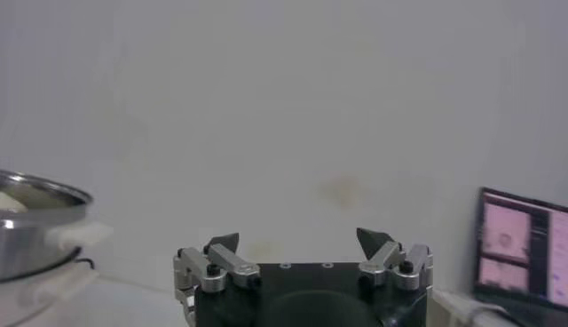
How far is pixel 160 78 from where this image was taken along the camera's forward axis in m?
0.72

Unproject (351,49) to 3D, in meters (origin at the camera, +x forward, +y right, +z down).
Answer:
(0.706, 0.159, -0.289)

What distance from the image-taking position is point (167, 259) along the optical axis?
0.67 m

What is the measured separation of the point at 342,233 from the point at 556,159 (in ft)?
1.89

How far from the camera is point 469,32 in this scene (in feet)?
2.37

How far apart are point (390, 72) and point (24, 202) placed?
76.9 centimetres

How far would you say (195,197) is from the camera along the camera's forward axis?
686mm

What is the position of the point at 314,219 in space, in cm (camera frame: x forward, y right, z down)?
(68.9, 6.7, 11.9)

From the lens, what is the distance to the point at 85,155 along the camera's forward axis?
69.6 centimetres

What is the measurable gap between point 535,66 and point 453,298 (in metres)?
0.61

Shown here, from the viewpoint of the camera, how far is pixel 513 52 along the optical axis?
729mm

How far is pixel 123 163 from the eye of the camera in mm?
701

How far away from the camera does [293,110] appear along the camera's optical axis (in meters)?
0.69

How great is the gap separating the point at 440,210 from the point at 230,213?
507mm

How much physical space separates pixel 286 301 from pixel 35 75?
2.889 feet

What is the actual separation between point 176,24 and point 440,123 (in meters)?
0.70

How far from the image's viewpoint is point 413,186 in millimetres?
706

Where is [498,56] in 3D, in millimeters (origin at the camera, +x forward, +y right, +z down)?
(727, 533, -282)
